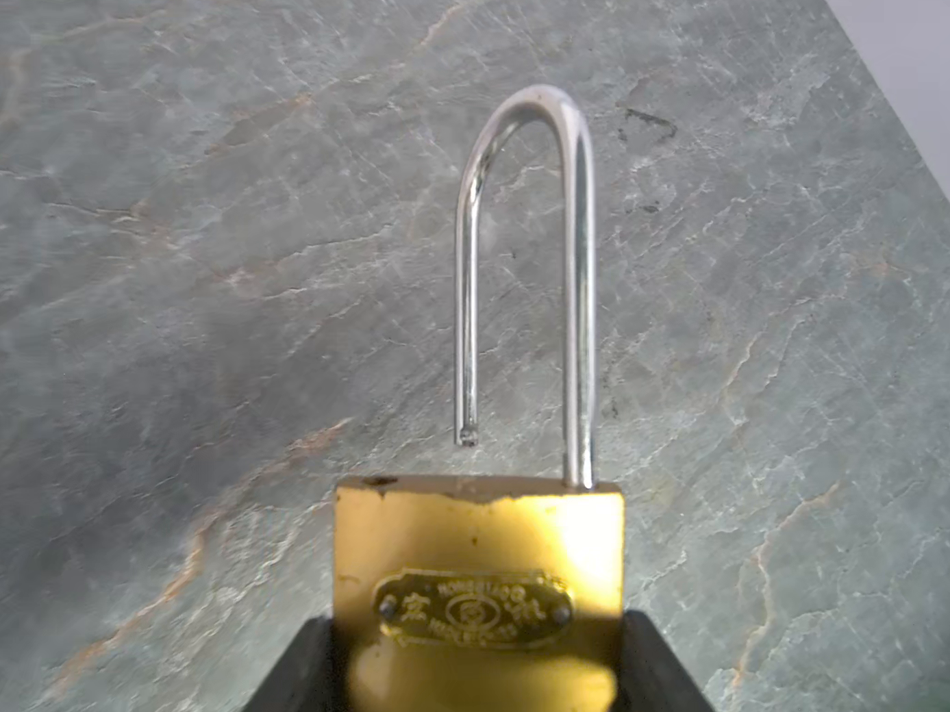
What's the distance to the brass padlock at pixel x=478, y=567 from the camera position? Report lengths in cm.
8.5cm
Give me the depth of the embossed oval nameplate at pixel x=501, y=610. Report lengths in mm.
85mm
